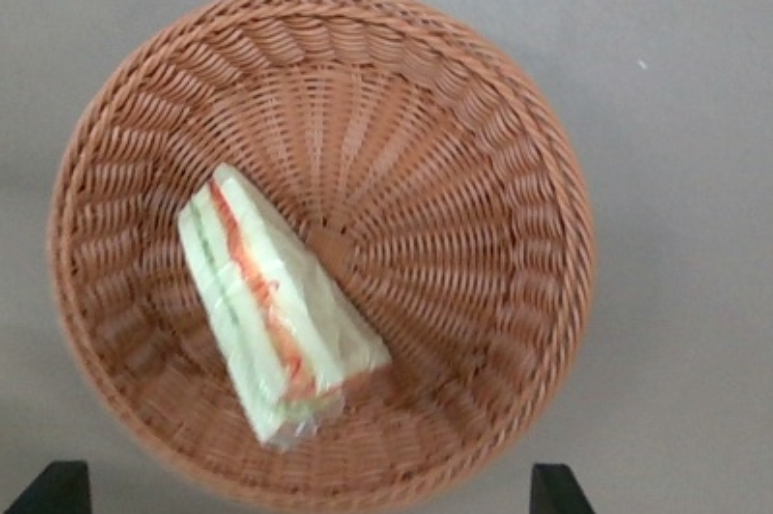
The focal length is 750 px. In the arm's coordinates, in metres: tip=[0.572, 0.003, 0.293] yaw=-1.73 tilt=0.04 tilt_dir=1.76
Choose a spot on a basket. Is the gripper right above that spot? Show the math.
Basket: at (412, 155)
Where the gripper would land: (366, 239)
Gap right in the image ≈ 0.027 m
Gap up in the image ≈ 0.049 m
Image right, in the arm's axes = (cos(yaw), sin(yaw)) = (cos(-1.73), sin(-1.73)) = (-0.159, -0.987)
Image up, in the arm's axes = (-sin(yaw), cos(yaw)) = (0.987, -0.159)
Move = gap right × image right + gap up × image up = 0.027 × (-0.159, -0.987) + 0.049 × (0.987, -0.159) = (0.044, -0.034) m
Goal = tip + move = (0.572, 0.003) + (0.044, -0.034) = (0.616, -0.031) m
Distance to move = √(0.044² + (-0.034)²) = 0.056 m
Lined up (within 0.02 m)? 0.056 ≥ 0.02, so no
